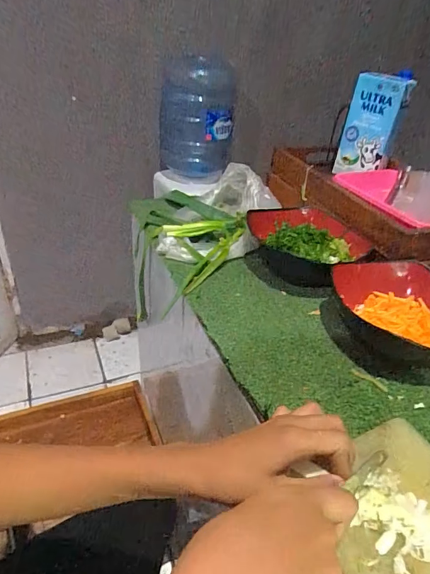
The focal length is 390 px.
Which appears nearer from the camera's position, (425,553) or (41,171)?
(425,553)

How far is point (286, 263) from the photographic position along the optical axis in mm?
618

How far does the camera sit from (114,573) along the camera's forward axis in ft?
1.55

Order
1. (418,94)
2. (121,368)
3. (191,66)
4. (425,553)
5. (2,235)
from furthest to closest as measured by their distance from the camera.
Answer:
1. (121,368)
2. (2,235)
3. (191,66)
4. (418,94)
5. (425,553)

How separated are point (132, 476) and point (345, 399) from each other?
9.33 inches

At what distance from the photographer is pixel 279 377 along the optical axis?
439 millimetres

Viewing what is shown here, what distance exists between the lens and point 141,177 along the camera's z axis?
158.3cm

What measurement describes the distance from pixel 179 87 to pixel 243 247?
93.2cm

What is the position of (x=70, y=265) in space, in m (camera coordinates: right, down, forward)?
(-0.661, -0.098, 1.779)

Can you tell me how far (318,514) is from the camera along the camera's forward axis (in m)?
0.23

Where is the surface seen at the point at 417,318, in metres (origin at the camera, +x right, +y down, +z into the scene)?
(0.266, 0.041, 0.509)

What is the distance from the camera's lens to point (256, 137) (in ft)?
4.63

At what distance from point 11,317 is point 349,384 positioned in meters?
1.72

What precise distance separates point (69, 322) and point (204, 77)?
1.26m

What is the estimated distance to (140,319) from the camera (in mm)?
831

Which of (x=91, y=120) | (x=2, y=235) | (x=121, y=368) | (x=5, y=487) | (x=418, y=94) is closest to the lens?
(x=5, y=487)

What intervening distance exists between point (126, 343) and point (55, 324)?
0.36 m

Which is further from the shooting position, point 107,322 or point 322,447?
point 107,322

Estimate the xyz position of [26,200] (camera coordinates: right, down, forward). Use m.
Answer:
(-0.741, -0.339, 1.529)

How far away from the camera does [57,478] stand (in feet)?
1.05

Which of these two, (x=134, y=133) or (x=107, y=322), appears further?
(x=107, y=322)

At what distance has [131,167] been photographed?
5.121 ft

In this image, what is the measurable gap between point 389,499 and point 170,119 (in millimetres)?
1382
